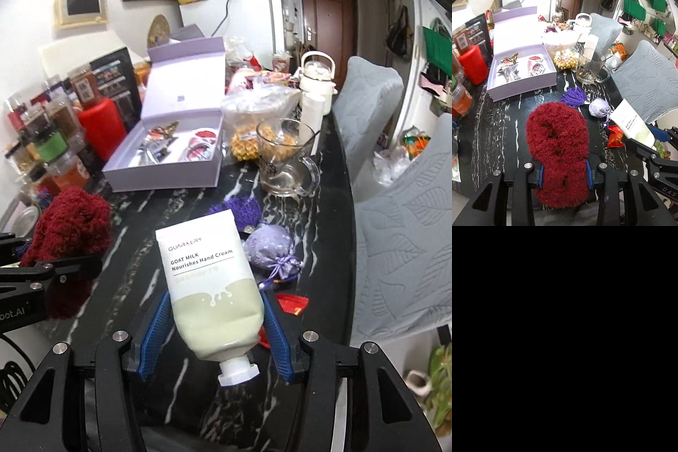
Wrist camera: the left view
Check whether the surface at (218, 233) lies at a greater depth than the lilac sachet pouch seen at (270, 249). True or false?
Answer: false
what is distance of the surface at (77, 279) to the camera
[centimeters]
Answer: The camera sees the surface at (77, 279) at a depth of 11 centimeters.
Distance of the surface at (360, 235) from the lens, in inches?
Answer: In this image, the depth of the surface at (360, 235) is roughly 21 inches.
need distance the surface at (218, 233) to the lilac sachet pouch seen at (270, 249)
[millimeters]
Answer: The distance separating the surface at (218, 233) and the lilac sachet pouch seen at (270, 249) is roughly 140 millimeters.
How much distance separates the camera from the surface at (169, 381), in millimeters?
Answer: The surface at (169, 381) appears at a camera distance of 197 millimeters.
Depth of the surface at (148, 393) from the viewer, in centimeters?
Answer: The surface at (148, 393) sits 19 centimeters from the camera.
